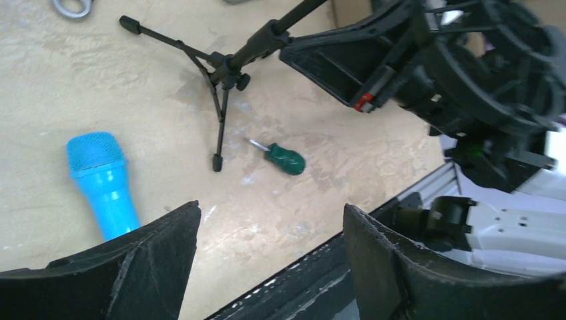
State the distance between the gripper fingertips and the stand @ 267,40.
The gap from the gripper tips to the stand @ 267,40 is around 0.167 meters.

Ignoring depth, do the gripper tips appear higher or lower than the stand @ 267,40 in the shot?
In the shot, the gripper tips appear lower than the stand @ 267,40.

